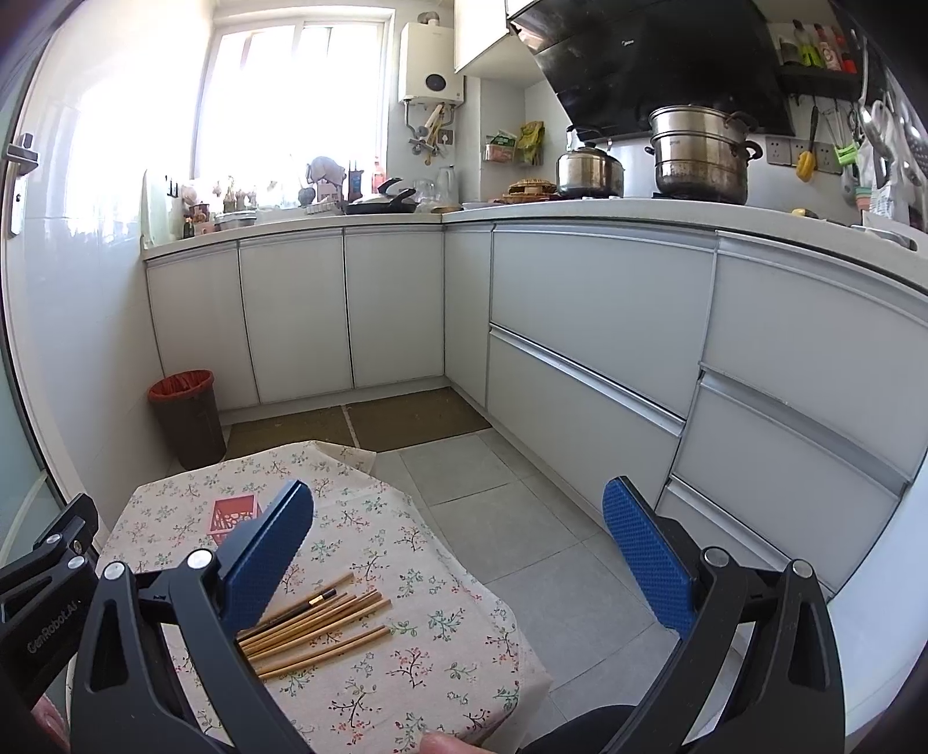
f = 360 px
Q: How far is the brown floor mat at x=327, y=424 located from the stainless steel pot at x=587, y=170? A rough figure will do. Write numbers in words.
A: One hundred twenty-nine centimetres.
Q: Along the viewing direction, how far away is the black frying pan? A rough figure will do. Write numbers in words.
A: One hundred thirty-one centimetres.
